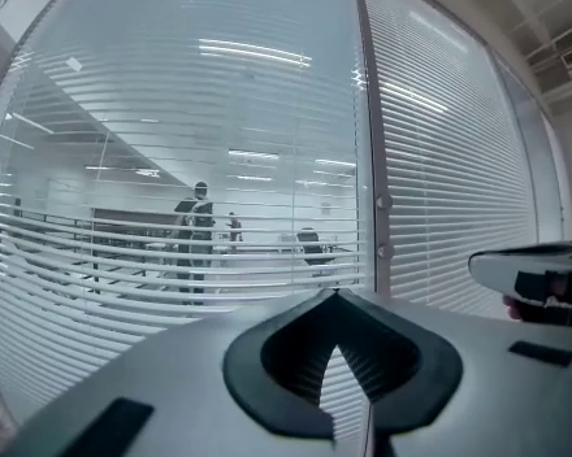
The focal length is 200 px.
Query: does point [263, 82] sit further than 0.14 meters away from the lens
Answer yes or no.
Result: Yes.
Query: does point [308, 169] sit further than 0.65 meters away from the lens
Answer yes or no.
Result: No.
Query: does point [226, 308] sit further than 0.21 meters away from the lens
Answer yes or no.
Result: Yes.
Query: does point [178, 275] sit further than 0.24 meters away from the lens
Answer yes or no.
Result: Yes.
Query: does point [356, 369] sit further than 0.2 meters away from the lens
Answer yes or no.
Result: No.
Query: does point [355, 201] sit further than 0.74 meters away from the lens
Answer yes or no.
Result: No.
